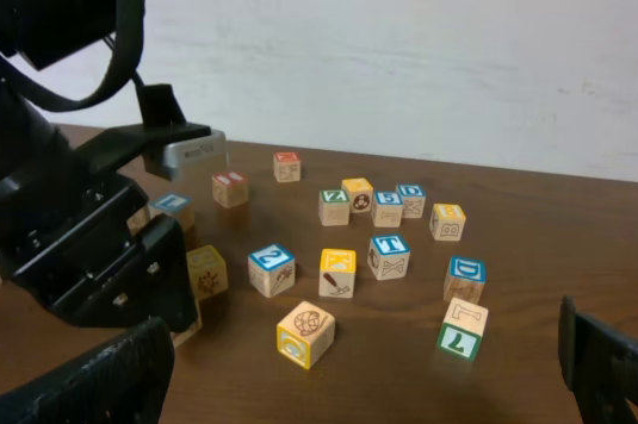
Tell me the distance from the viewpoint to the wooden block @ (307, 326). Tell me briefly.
Somewhere near 270 mm.
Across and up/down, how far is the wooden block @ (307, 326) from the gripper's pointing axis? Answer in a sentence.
It's 40 mm left and 114 mm down in the gripper's frame.
